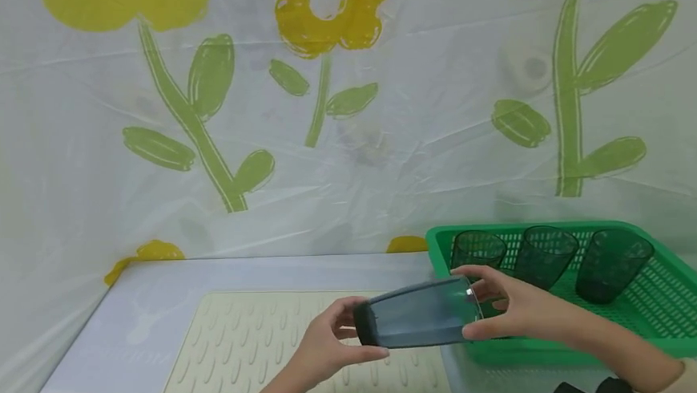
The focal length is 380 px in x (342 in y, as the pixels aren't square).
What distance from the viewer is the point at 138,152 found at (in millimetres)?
616

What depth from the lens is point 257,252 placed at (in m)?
0.764

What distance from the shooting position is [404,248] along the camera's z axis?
2.565 ft

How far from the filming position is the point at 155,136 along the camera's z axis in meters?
0.611

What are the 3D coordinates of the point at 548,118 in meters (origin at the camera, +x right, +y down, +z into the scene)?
(0.327, -0.142, 0.671)

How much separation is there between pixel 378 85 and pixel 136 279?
0.604 metres

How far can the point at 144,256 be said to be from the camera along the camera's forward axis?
2.419ft

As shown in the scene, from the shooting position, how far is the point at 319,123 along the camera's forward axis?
637 millimetres

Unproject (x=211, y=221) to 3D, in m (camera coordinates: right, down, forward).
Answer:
(-0.270, 0.055, 0.712)

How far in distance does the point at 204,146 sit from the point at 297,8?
28.1 centimetres

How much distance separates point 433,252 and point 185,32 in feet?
1.743

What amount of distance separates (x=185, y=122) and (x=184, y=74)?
0.084m

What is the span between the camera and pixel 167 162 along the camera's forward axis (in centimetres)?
64.0

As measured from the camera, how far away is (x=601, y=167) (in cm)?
68.9

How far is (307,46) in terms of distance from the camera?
0.571 meters

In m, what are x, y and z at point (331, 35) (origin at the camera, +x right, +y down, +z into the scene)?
(-0.027, -0.261, 0.568)

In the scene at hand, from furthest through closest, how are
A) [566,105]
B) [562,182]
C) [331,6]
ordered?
1. [562,182]
2. [566,105]
3. [331,6]

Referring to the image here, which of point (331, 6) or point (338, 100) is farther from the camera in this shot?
point (338, 100)

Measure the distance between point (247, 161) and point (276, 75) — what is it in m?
0.169

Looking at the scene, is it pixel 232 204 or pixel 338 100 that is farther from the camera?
pixel 232 204

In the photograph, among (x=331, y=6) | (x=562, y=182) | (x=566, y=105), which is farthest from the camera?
(x=562, y=182)

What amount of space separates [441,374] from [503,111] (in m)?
0.465
